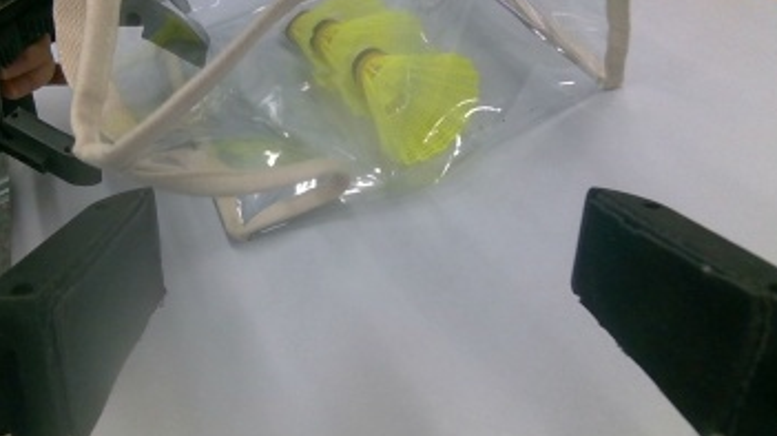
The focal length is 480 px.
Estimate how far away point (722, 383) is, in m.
0.065
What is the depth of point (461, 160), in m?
0.273
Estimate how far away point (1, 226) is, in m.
1.215
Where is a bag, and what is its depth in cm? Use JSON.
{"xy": [266, 127], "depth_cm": 30.7}
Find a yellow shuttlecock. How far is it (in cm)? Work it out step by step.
Location: (419, 87)
Opposite edges: (368, 107), (474, 107)
Size in pixels = 474 - 368 = 106 px
Physical size ≈ 5.9 cm
Distance = focal length × physical size / size in pixels = 480 × 5.9 / 106 = 26.7 cm
